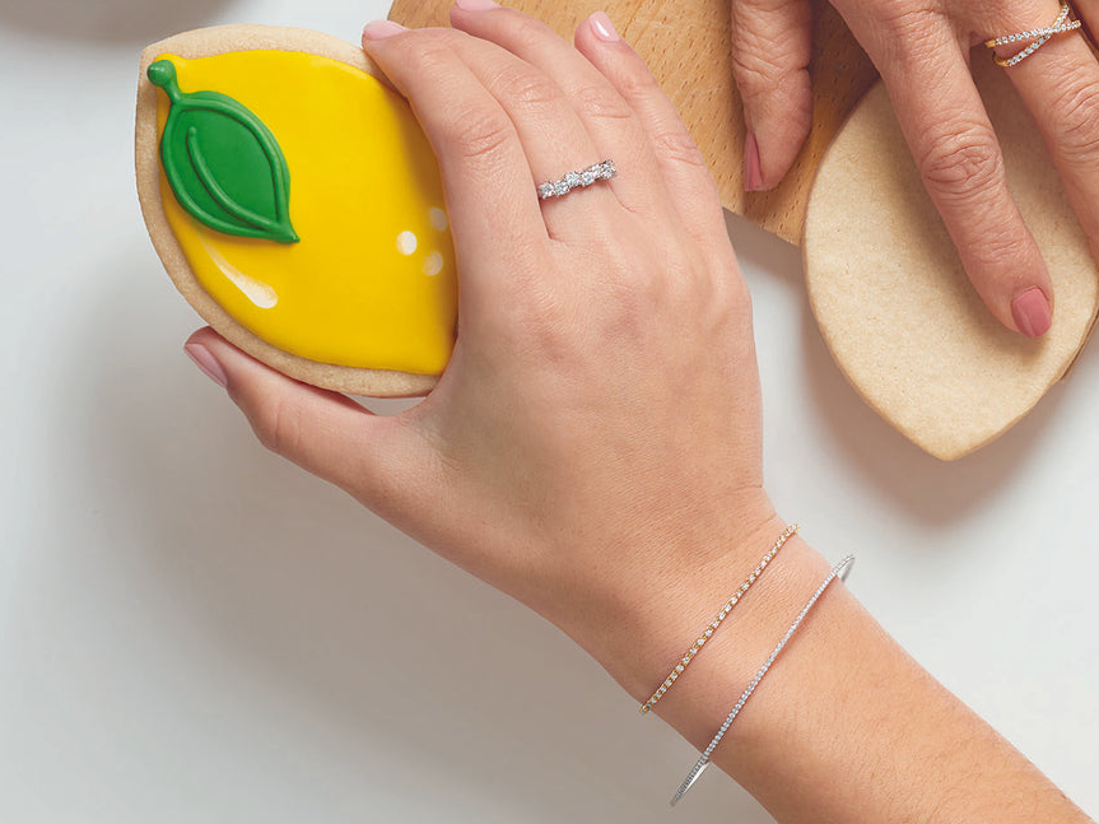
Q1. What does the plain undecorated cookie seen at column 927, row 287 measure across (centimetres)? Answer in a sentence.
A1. The span of the plain undecorated cookie seen at column 927, row 287 from edge to edge is 6.4cm.

